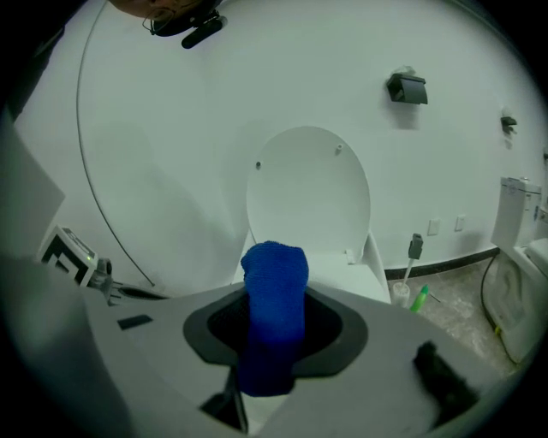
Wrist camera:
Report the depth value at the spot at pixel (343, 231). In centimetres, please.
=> Its depth is about 33.9 centimetres.
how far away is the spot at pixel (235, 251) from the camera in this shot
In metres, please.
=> Close to 0.931 metres.
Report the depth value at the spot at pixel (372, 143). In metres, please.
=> The depth is 0.474 metres.
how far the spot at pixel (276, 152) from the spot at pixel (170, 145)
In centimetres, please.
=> Somewhere around 57.5 centimetres.
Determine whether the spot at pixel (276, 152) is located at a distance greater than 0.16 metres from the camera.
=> Yes.
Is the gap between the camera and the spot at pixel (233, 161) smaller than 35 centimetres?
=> No.
